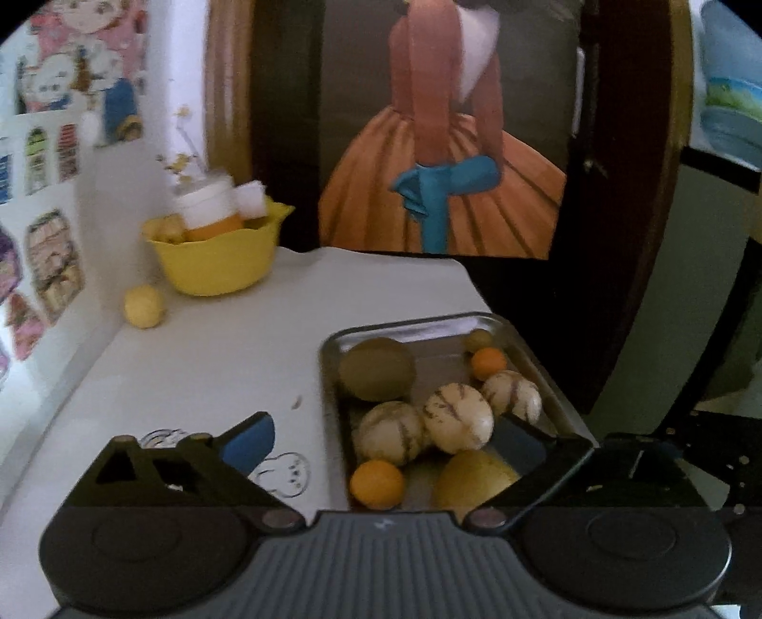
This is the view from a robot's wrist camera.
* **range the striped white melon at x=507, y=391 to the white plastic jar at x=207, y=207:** 39.3 cm.
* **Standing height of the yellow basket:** 9.1 cm.
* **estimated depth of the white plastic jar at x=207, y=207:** 38.3 cm.
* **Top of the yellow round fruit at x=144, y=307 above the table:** 4.7 cm.
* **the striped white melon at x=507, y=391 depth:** 25.3 cm.
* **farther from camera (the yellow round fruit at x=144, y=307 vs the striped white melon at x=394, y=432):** The yellow round fruit.
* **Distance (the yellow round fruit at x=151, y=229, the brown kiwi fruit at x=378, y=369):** 38.5 cm.
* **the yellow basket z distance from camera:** 40.0 cm.
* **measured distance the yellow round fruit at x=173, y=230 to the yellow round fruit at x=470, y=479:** 45.6 cm.
